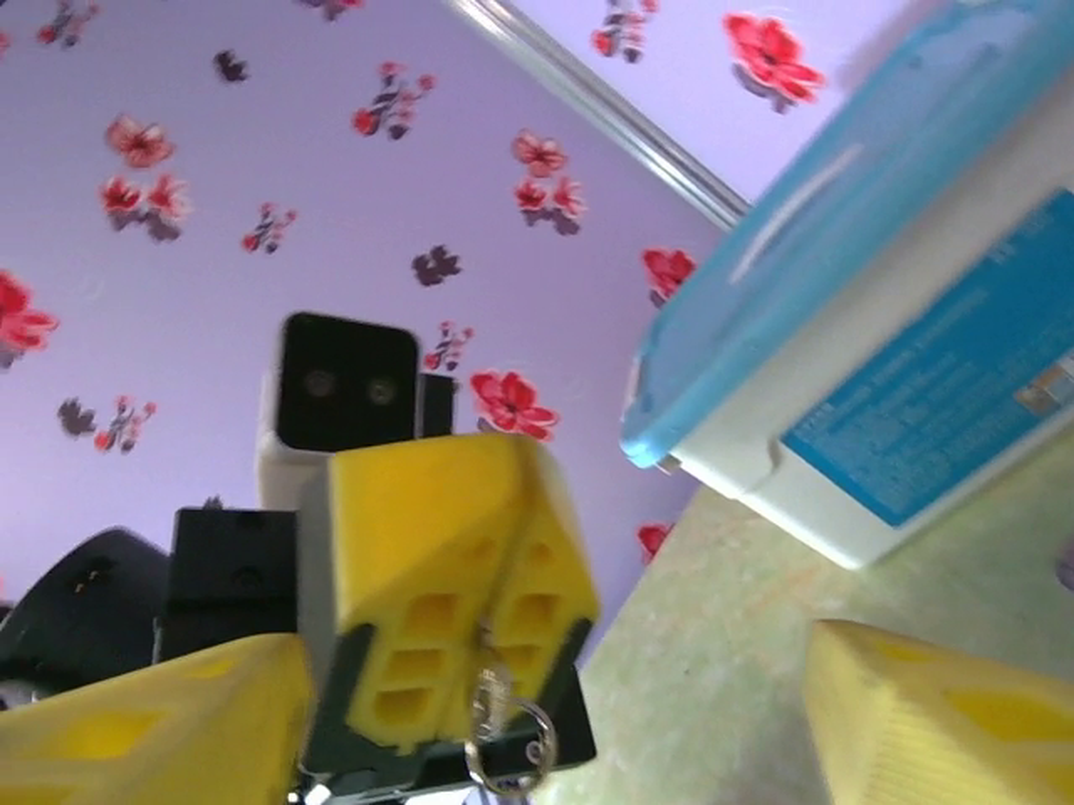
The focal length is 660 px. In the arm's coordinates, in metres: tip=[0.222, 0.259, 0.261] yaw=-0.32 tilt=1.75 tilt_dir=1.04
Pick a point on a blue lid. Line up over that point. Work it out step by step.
Blue lid: at (982, 59)
Going straight down, the gripper lands: below the image
Error right in the image ≈ 0.263 m
Error up in the image ≈ 0.255 m
Image right, in the arm's axes = (cos(yaw), sin(yaw)) = (cos(-0.32), sin(-0.32)) = (0.949, -0.315)
Image up, in the arm's axes = (-sin(yaw), cos(yaw)) = (0.315, 0.949)
Move = error right * image right + error up * image up = 0.263 * (0.949, -0.315) + 0.255 * (0.315, 0.949) = (0.330, 0.159) m
Target = tip + move = (0.222, 0.259) + (0.330, 0.159) = (0.552, 0.418) m
Length of the move = sqrt(0.330^2 + 0.159^2) = 0.366 m
Lined up to begin with (within 0.02 m)? 0.366 >= 0.02, so no
